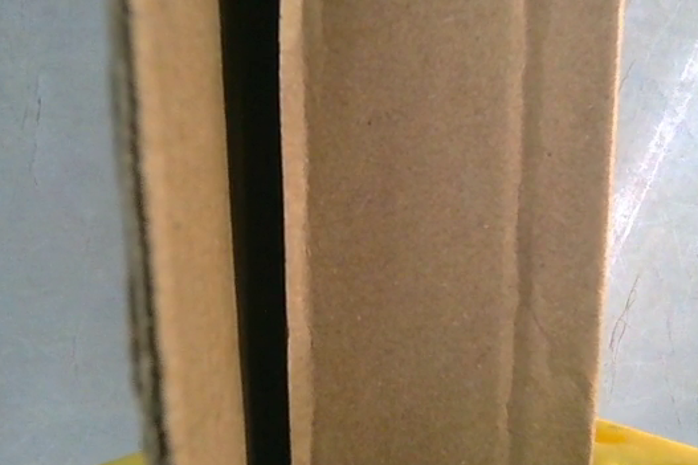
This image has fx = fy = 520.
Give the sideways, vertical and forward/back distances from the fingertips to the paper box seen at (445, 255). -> right: 0.003 m, up: 0.048 m and back: 0.020 m
